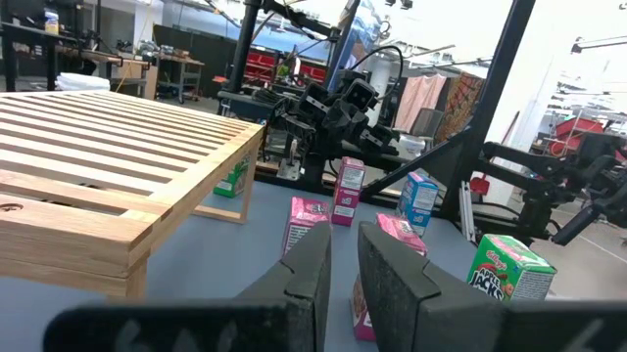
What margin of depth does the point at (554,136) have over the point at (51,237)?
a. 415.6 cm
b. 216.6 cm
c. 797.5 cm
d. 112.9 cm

a. 415.6 cm

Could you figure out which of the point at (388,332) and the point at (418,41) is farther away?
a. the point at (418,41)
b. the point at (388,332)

a. the point at (418,41)

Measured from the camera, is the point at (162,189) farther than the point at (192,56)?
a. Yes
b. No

b. No

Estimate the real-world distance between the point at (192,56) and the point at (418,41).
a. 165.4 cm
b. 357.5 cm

b. 357.5 cm

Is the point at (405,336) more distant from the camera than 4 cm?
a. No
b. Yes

b. Yes

